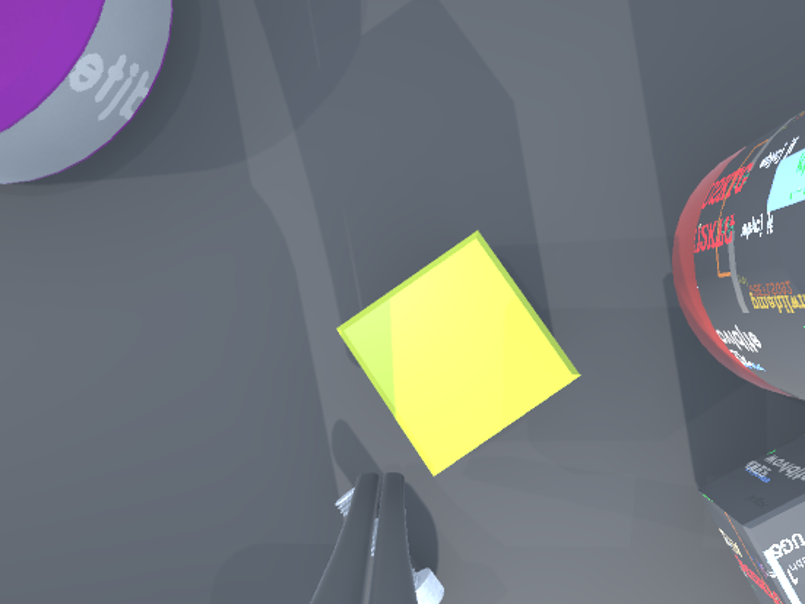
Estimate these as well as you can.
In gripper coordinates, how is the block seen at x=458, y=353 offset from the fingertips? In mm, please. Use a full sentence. To bring the fingertips to the block seen at x=458, y=353, the gripper must move 15 millimeters right, 33 millimeters up and 11 millimeters back.
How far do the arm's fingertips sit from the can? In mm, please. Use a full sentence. Measured at the fingertips, my distance to the can is 113 millimeters.
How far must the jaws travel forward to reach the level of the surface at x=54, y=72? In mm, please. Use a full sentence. Depth-wise, along the approach, the surface at x=54, y=72 lies in front of the fingers by 12 millimeters.
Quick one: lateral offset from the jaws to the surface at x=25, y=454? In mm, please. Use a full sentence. Seen from the wrist camera, the surface at x=25, y=454 is offset from the fingertips by 89 millimeters left.
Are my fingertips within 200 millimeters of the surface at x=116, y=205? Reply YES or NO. YES
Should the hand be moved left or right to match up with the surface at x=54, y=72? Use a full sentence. Aligning the TCP with the surface at x=54, y=72 requires a shift to the left.
